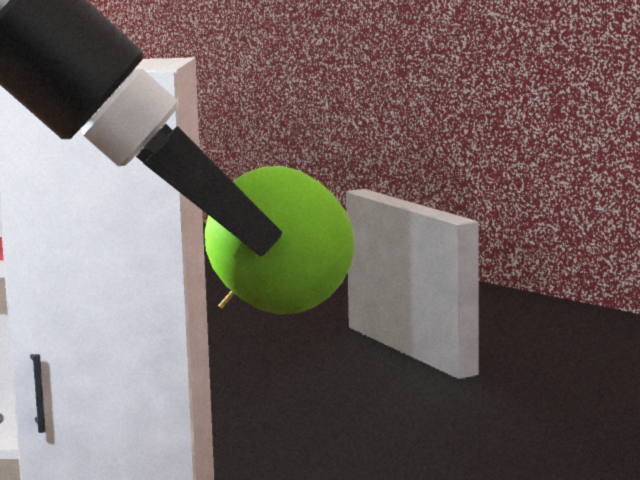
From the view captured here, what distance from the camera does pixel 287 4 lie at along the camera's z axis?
5010mm

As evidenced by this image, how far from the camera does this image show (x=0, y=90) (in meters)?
1.964

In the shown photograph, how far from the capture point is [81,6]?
65.9 centimetres

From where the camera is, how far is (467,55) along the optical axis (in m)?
4.420

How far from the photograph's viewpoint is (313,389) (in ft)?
11.408

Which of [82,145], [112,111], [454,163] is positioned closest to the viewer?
[112,111]

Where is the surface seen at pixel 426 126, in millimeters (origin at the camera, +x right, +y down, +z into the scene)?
(355, -379, 4602)

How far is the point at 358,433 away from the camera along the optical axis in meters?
3.157

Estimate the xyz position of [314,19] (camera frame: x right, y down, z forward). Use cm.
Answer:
(-2.0, -78.6, 491.8)

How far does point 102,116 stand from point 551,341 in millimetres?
3319

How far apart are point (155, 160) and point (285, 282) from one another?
8.8 centimetres

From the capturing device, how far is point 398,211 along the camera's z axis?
12.090 feet

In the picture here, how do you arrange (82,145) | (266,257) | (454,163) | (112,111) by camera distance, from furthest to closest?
(454,163)
(82,145)
(266,257)
(112,111)

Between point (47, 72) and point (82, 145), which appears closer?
point (47, 72)

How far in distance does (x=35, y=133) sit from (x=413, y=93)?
9.005 ft

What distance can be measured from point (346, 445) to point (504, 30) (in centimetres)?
172.2

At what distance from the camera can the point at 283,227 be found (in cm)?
66.5

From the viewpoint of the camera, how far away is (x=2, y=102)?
1.968m

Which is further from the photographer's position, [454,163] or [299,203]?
[454,163]

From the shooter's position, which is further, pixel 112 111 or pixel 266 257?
pixel 266 257

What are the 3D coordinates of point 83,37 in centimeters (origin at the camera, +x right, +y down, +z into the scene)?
(-11.2, -9.6, 65.1)

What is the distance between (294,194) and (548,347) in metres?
3.189

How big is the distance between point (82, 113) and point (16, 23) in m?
0.051
